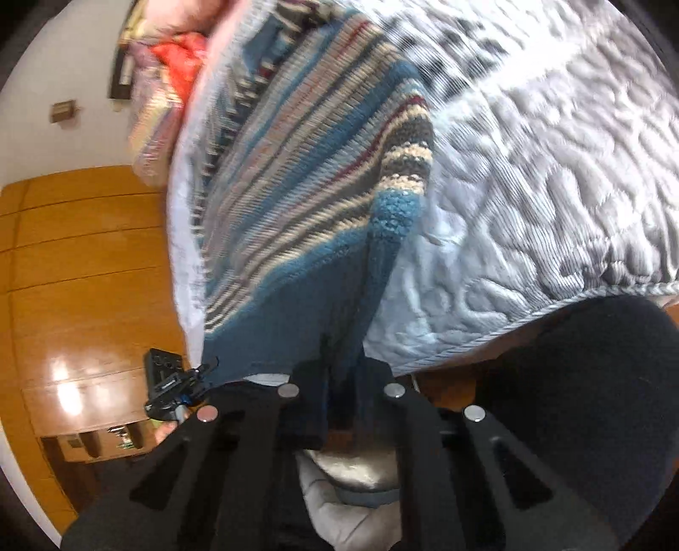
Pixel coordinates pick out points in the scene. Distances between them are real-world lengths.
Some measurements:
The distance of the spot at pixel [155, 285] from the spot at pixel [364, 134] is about 228.3 centimetres.
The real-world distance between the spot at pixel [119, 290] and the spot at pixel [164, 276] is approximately 44.5 centimetres.
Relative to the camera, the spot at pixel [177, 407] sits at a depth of 32.0 centimetres.
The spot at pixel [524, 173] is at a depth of 8.1 centimetres.
